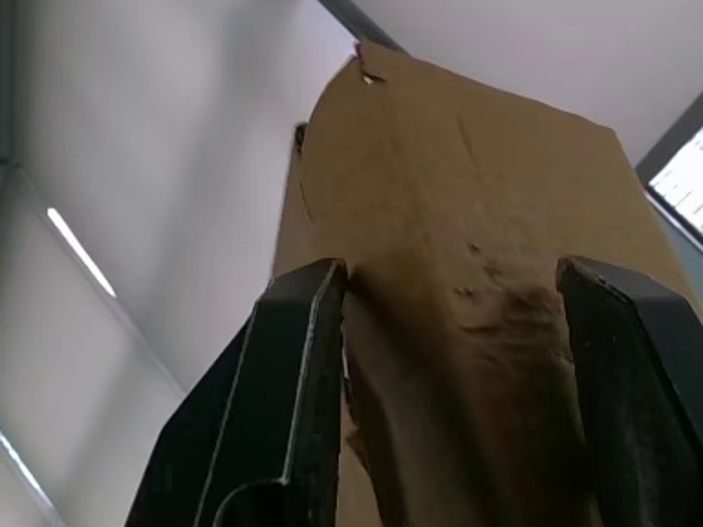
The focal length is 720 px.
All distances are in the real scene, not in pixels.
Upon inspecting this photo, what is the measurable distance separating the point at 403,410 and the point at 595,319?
28 millimetres

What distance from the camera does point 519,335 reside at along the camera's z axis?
9.4cm

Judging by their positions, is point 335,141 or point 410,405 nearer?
point 410,405

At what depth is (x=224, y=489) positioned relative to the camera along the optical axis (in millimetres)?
62

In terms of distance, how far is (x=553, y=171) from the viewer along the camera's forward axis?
0.13 meters

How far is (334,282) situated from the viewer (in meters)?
0.09

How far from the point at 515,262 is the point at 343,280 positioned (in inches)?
1.02

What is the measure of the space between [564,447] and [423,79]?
0.07m

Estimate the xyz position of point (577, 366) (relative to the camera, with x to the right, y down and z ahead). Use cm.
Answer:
(2.8, 1.3, 8.6)

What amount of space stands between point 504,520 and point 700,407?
26 millimetres

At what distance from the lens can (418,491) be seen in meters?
0.09

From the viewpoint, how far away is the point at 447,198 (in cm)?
10.8

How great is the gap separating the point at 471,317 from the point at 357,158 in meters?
0.04

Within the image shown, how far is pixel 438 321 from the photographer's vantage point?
0.305ft

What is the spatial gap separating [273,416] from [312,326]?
1.2 centimetres

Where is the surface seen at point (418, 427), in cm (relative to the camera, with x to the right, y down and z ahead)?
(0.9, 2.1, 9.1)

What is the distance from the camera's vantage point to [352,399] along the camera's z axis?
0.11m

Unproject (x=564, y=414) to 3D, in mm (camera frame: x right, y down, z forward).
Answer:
(26, 19, 88)

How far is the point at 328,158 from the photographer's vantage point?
4.88 inches
